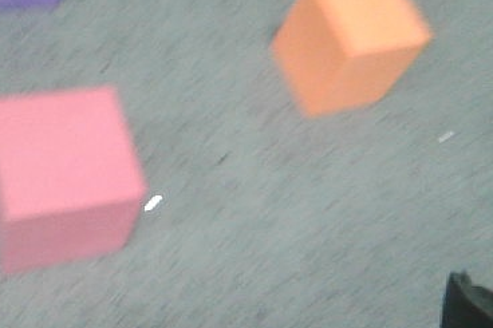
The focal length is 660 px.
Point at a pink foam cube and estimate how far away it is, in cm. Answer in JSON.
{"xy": [67, 182], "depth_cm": 28.4}
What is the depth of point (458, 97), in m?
0.471
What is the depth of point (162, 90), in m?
0.400
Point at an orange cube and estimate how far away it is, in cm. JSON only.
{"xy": [353, 34], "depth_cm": 38.1}
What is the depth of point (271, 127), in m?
0.408
